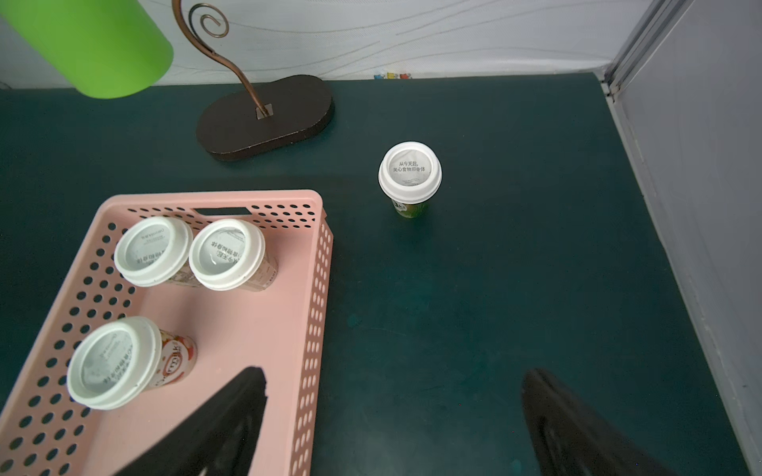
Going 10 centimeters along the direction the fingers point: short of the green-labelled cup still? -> Yes
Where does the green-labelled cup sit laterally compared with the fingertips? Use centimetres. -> Right: 2.3 centimeters
